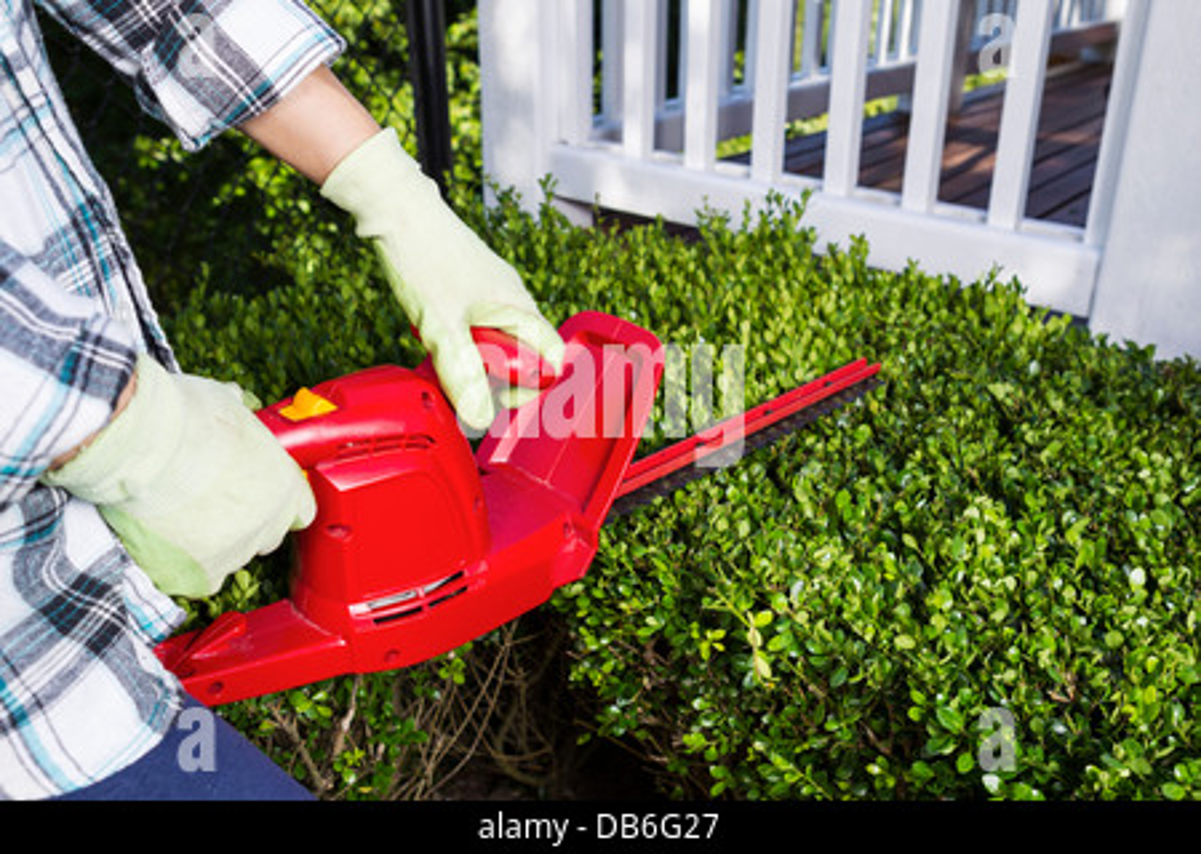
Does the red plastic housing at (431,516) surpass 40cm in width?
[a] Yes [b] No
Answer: b
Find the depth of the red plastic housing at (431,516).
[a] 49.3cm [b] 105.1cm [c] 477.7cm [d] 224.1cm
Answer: b
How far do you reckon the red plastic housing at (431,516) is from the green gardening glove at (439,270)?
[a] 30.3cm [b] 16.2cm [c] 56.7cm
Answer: b
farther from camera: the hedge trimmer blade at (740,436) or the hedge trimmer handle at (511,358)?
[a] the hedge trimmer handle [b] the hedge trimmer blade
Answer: b
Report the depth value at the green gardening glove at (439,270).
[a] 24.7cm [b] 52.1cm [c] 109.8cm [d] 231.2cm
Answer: c
